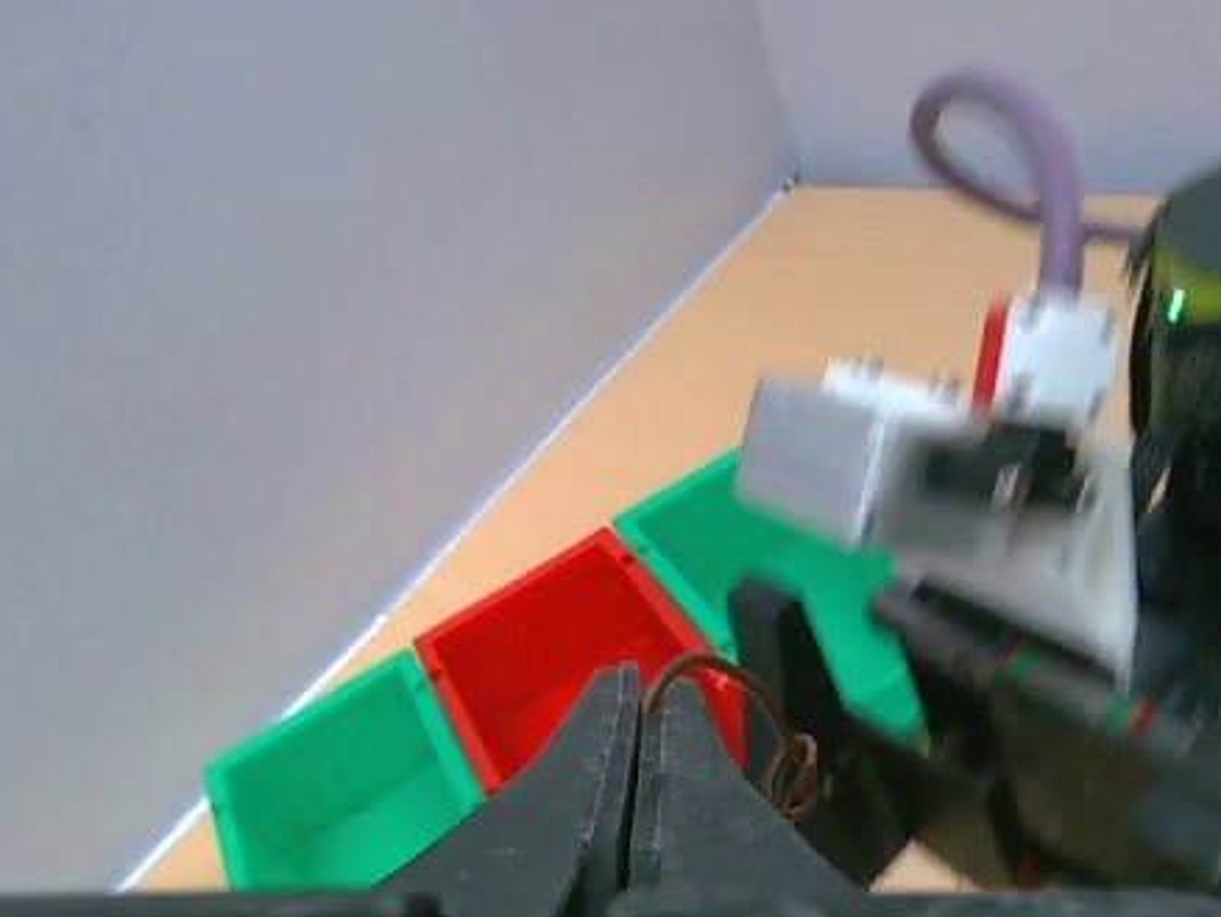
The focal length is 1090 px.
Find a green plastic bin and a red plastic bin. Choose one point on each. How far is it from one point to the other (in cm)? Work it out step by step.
Green plastic bin: pixel (358, 781), depth ≈ 58.4 cm
Red plastic bin: pixel (511, 656), depth ≈ 58.7 cm
Offset across the image ≈ 10.6 cm
Depth offset = 58.7 - 58.4 = 0.3 cm
Straight-line distance = √(offset across the image² + depth offset²) = √(10.6² + 0.3²) = 10.6 cm
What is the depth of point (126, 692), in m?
0.597
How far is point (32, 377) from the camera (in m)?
0.518
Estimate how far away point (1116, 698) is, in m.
0.200
